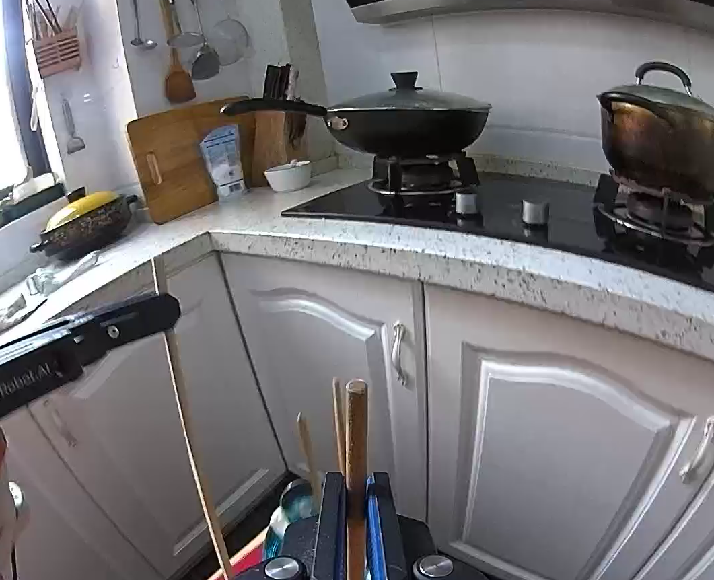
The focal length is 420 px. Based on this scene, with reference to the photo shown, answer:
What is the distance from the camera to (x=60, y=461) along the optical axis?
55.9 centimetres

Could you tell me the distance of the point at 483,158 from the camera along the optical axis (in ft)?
3.15

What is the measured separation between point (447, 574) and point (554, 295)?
389 mm

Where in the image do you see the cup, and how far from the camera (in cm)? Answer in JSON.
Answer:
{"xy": [293, 506], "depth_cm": 30.8}

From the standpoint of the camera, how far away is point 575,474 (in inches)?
19.22

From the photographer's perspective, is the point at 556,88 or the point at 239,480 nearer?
the point at 556,88

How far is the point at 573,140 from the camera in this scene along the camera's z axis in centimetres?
80.7

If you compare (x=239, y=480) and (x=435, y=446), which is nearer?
(x=435, y=446)

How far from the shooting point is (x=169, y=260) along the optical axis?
0.69 metres

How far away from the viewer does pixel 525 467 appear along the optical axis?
1.785 ft

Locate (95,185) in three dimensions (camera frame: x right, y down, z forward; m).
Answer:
(-0.744, -0.346, 1.013)

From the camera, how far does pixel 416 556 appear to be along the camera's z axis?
0.07 meters

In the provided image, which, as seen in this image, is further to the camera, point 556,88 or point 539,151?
point 539,151

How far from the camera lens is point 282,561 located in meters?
0.07

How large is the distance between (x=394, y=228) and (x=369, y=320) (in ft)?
0.48

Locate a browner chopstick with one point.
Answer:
[357, 435]

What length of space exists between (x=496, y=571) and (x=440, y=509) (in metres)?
0.20

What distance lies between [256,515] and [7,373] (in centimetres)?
105.4

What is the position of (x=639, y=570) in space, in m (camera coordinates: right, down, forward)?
(0.488, 0.430, 0.453)
